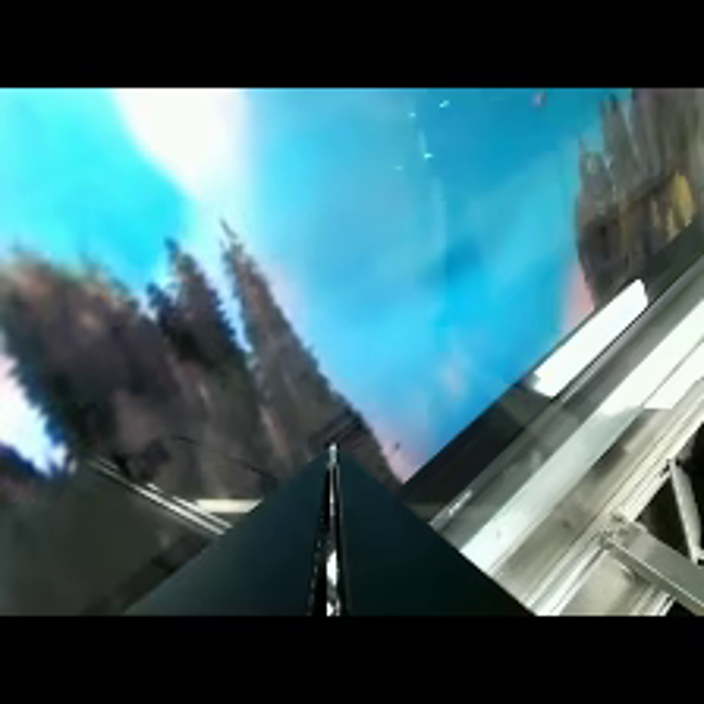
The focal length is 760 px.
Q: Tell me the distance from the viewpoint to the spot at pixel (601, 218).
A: Estimated at 65.6 centimetres.
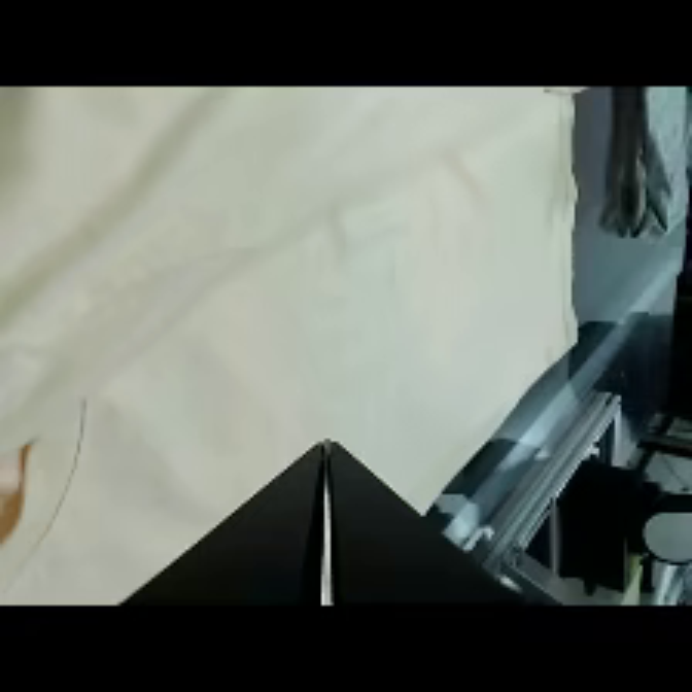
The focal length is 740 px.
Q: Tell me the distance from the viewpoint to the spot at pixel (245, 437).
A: Estimated at 39.7 centimetres.
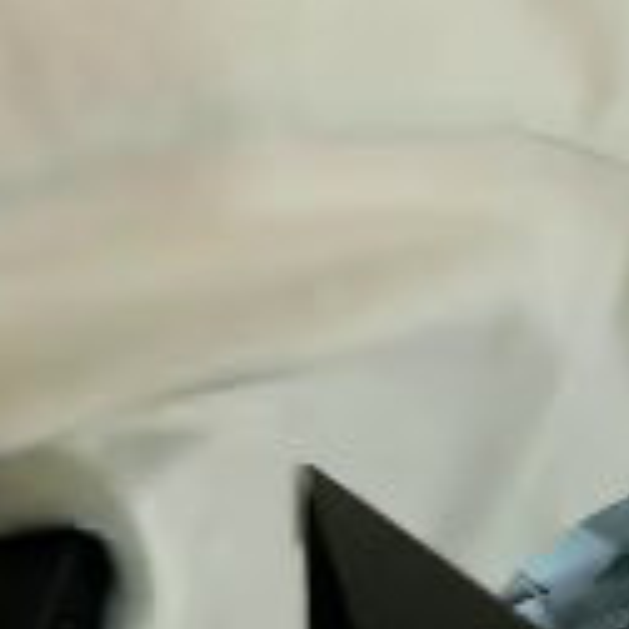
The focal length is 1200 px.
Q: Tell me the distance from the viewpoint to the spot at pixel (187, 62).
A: Estimated at 14.2 centimetres.
